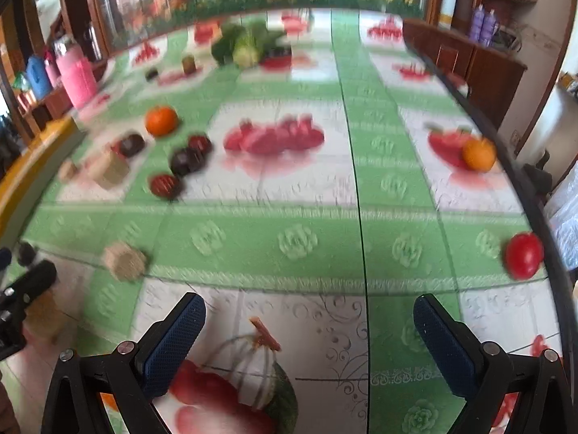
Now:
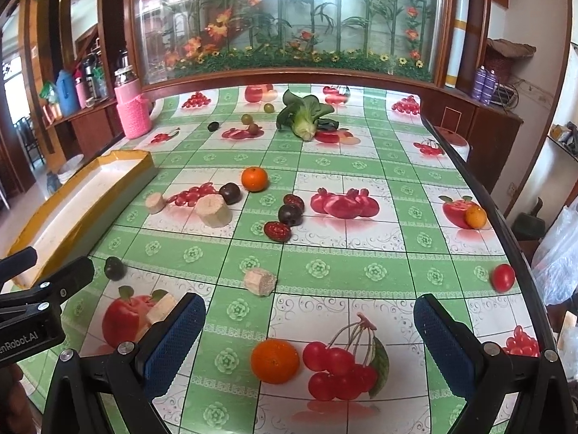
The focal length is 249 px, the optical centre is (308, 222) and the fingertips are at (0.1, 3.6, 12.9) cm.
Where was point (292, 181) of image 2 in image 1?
[209, 117]
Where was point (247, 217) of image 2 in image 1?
[144, 172]
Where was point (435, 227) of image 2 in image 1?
[413, 166]
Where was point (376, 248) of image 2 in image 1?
[305, 201]
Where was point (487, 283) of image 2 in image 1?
[497, 261]
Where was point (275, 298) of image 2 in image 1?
[143, 284]
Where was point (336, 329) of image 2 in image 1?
[214, 343]
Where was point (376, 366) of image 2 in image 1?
[275, 413]
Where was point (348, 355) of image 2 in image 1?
[229, 388]
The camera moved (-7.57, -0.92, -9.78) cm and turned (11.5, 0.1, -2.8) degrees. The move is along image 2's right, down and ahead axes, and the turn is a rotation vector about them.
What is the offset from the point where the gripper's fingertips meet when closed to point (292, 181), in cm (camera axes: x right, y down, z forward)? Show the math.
Match in image 1: (209, 117)
Lens distortion: too large to triangulate
Depth by eye ≈ 34.5 cm
Right of the camera = (x - centre x) * depth / focal length = (292 - 308) * 34.5 / 249 = -2.2 cm
Down from the camera = (y - centre y) * depth / focal length = (181 - 222) * 34.5 / 249 = -5.7 cm
Offset = (right, down, depth) - fingertips = (-2.2, -5.7, 34.5) - (0.1, 3.6, 12.9) = (-2.3, -9.3, 21.6) cm
Would the fingertips close on that exact spot? no
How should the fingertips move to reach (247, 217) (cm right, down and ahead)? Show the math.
Match in image 1: (144, 172)
Lens distortion: too large to triangulate
Depth by eye ≈ 29.1 cm
Right of the camera ≈ -7.3 cm
Down from the camera ≈ -0.6 cm
Offset = (right, down, depth) - fingertips = (-7.3, -0.6, 29.1) - (0.1, 3.6, 12.9) = (-7.4, -4.2, 16.2) cm
Would the fingertips close on that exact spot? no
